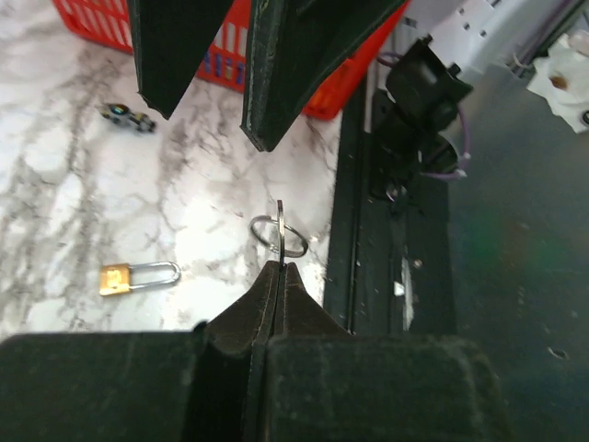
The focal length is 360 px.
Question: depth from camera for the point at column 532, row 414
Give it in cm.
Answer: That's 38.6 centimeters.

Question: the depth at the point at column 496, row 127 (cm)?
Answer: About 58.9 centimeters from the camera.

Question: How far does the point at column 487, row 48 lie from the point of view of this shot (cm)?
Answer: Estimated at 35.4 centimeters.

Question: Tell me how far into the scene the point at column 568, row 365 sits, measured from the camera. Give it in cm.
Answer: The point at column 568, row 365 sits about 42.3 centimeters away.

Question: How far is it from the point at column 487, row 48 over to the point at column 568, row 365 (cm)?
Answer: Roughly 37.2 centimeters.

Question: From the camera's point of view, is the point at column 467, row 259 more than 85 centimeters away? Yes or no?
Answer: No.

